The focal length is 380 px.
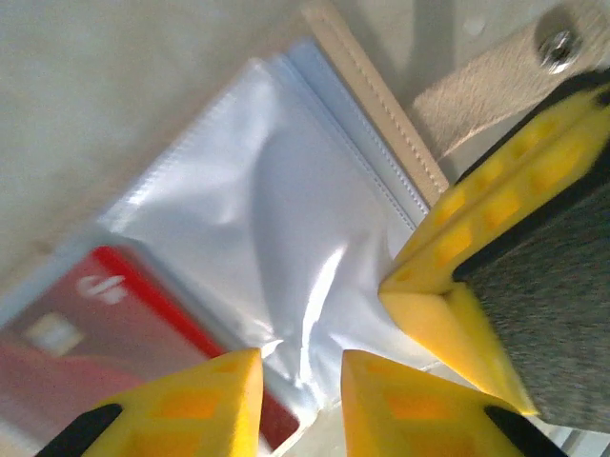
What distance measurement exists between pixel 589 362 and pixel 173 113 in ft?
0.37

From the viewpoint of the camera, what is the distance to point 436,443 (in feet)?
0.19

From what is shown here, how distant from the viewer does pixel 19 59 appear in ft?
0.31

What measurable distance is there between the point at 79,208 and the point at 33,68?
0.125 ft

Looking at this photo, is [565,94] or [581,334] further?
[565,94]

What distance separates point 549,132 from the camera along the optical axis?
0.08 metres

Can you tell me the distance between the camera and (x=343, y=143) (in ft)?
0.39

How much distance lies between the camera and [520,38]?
0.426 ft

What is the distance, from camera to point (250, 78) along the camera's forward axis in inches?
4.33

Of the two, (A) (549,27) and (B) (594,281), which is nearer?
(B) (594,281)

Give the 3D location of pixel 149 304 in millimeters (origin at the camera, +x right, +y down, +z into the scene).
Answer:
(-45, 22, 113)

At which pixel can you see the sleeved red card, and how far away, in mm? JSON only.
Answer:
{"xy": [86, 324], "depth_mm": 112}

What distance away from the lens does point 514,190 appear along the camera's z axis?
0.246 ft

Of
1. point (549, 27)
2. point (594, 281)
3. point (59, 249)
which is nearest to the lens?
point (594, 281)

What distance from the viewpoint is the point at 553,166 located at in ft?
0.23

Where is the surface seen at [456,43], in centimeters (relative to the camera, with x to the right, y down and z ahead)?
(5.3, -6.3, 12.4)

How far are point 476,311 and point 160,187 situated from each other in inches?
3.44
